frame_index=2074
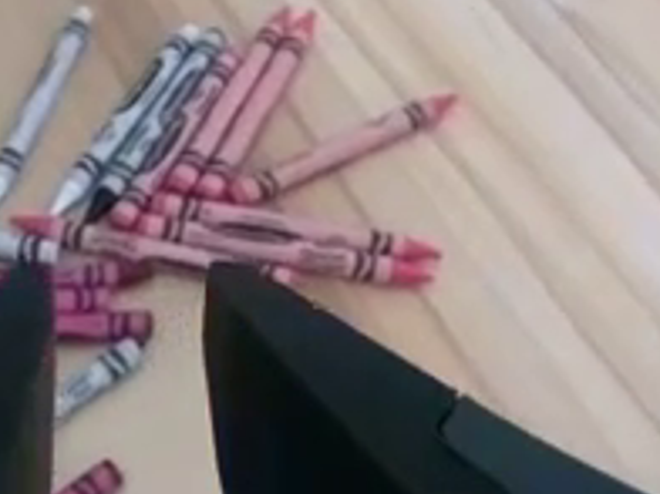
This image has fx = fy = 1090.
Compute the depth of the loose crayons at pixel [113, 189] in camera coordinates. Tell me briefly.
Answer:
Around 14.0 inches.
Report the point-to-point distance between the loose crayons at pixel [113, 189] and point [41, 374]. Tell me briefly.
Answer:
approx 11.0 inches
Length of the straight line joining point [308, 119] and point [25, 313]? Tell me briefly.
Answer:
Just about 12.0 inches.
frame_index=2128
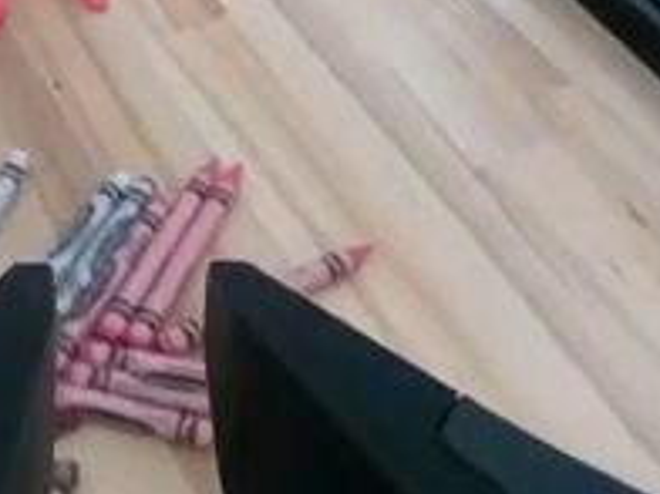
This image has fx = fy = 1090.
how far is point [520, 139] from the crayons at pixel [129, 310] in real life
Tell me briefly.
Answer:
approx 7.3 inches
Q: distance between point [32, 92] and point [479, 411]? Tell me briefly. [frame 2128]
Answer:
Around 14.7 inches, point to point.
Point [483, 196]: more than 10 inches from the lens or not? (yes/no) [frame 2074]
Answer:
yes
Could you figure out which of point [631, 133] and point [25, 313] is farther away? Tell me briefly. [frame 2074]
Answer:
Probably point [631, 133].
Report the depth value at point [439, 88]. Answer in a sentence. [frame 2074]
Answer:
It's 16.1 inches away.
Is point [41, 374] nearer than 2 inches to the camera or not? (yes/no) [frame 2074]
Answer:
no
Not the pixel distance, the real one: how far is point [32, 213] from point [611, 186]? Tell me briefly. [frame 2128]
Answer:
Straight line: 9.0 inches.
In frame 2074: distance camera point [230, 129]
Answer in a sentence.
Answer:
Point [230, 129] sits about 14.9 inches away.
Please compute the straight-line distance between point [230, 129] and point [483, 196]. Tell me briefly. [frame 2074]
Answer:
Roughly 3.4 inches in a straight line.
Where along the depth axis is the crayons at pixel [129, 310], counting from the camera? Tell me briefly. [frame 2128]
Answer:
Estimated at 14.7 inches.
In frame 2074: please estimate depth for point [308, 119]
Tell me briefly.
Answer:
About 15.4 inches.
